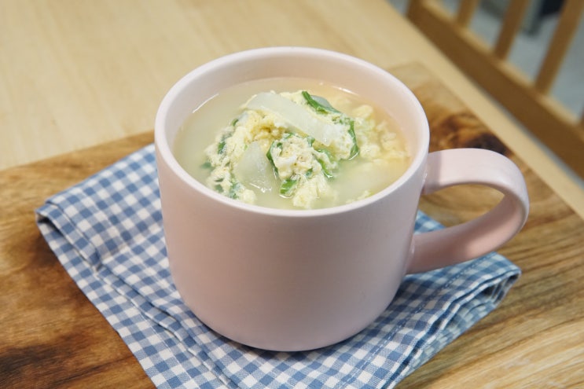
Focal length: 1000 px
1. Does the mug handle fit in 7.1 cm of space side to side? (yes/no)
Yes
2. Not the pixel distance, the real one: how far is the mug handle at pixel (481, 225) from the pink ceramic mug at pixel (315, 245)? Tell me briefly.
Close to 8 cm.
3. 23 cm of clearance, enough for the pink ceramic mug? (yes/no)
Yes
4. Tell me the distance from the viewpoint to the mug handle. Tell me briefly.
About 38 cm from the camera.
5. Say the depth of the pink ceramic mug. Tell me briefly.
Depth: 34 cm.
